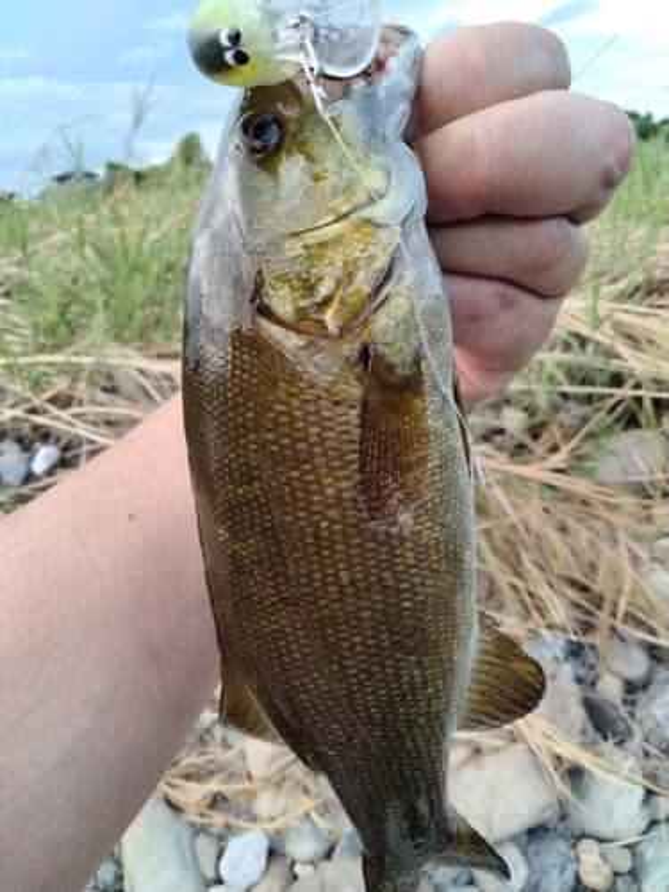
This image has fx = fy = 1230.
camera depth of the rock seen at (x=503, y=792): 891 mm
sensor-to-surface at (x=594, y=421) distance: 1085 mm
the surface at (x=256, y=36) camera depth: 488 mm
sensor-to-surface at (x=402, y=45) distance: 541 mm
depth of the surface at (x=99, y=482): 729 mm
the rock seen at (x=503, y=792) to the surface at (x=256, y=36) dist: 597 mm
